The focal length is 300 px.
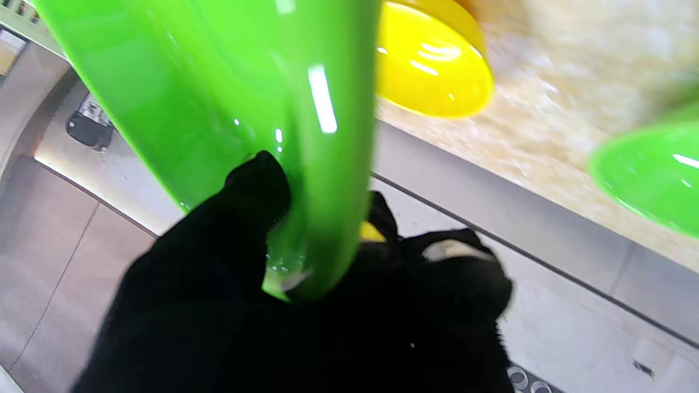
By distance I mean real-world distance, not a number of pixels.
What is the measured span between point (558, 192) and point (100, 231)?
866 millimetres

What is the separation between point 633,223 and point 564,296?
0.547 ft

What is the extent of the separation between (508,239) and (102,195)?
2.692 feet

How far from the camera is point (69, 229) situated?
65.6 centimetres

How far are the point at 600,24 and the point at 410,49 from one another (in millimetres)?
137

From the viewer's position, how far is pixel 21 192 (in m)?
0.669

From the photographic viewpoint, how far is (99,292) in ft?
2.107

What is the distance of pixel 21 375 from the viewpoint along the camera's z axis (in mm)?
664

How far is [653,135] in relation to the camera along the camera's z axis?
0.533 feet

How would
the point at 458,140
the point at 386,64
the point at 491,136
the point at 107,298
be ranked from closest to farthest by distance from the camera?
the point at 386,64 < the point at 491,136 < the point at 458,140 < the point at 107,298

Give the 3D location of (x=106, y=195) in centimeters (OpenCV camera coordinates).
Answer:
(-49.0, -1.8, 64.4)

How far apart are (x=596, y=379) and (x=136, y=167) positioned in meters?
0.938

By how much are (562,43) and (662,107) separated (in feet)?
0.284

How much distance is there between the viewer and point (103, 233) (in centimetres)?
64.5

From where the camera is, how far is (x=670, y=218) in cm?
23.1

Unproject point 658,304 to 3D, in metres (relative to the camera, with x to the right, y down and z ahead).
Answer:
(0.534, 0.164, 0.475)

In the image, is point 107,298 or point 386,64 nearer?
point 386,64

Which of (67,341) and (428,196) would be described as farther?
(67,341)

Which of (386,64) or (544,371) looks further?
(544,371)

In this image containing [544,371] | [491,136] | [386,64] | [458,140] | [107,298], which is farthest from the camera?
[107,298]

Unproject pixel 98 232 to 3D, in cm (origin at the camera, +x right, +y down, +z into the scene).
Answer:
(-51.0, 6.4, 64.6)

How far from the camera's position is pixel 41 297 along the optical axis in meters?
0.663

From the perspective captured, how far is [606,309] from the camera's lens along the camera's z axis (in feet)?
1.596
